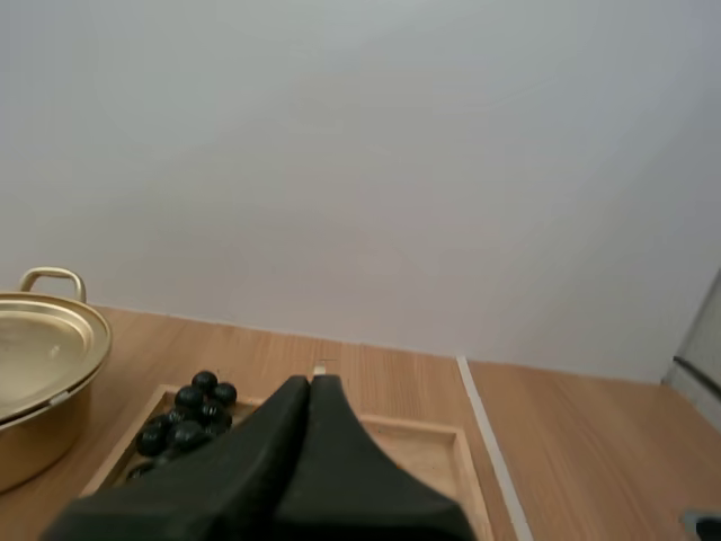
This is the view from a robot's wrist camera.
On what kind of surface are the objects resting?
The objects are resting on a light brown, wood-grained surface.
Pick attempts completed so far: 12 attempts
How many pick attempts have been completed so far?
A total of 12 pick attempts have been completed so far.
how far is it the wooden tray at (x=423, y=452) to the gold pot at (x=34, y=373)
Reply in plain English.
Taking depth into account, the wooden tray at (x=423, y=452) and the gold pot at (x=34, y=373) are 29.0 centimeters apart.
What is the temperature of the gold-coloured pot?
Cannot be determined from the photo.
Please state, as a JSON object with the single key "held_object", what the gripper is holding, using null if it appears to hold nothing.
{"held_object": null}
